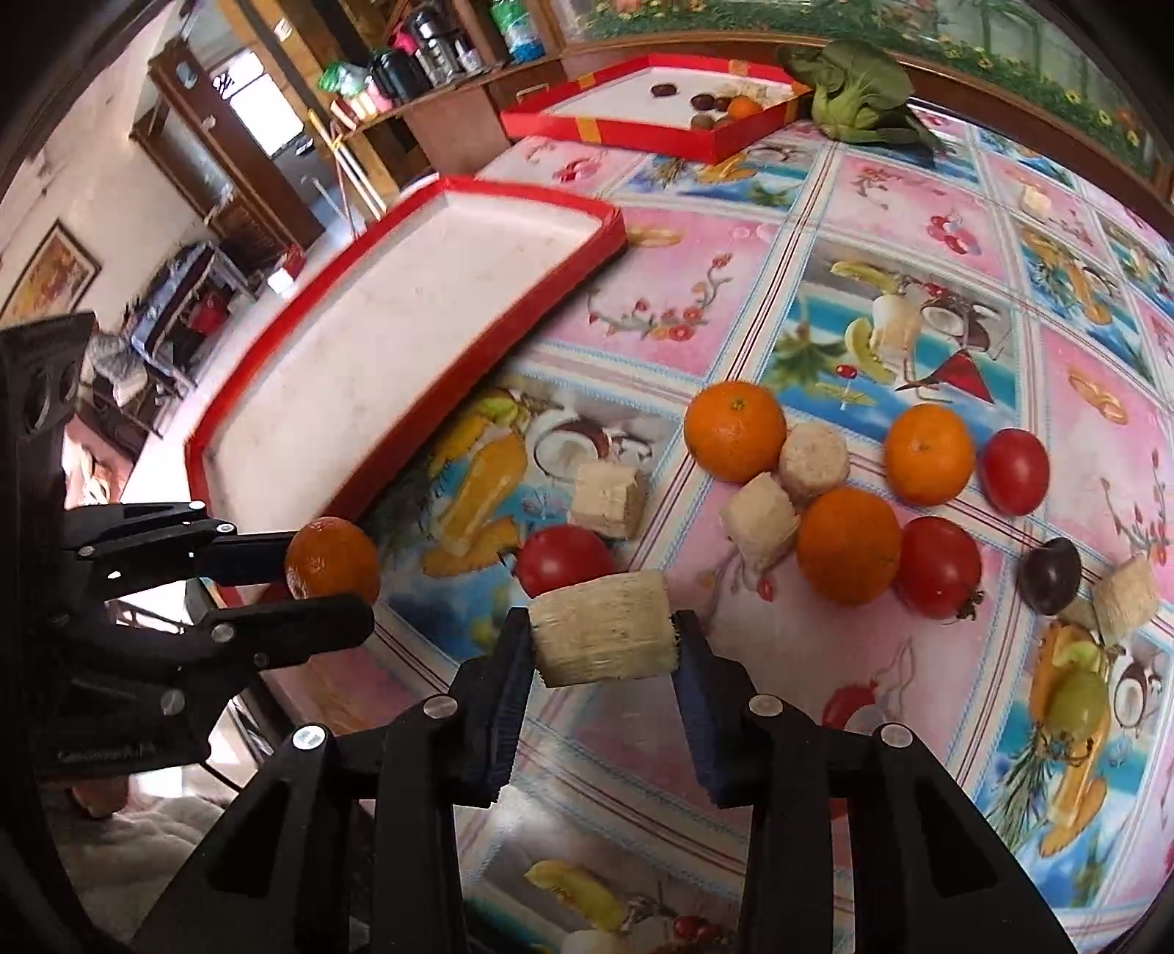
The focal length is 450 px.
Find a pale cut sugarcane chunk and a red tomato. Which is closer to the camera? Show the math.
Pale cut sugarcane chunk: pixel (604, 641), depth ≈ 10.5 cm
Red tomato: pixel (563, 560), depth ≈ 14.1 cm
Depths: 10.5 < 14.1
Closer: pale cut sugarcane chunk
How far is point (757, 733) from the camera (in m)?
0.071
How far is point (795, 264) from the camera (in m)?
0.198
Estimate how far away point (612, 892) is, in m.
0.109
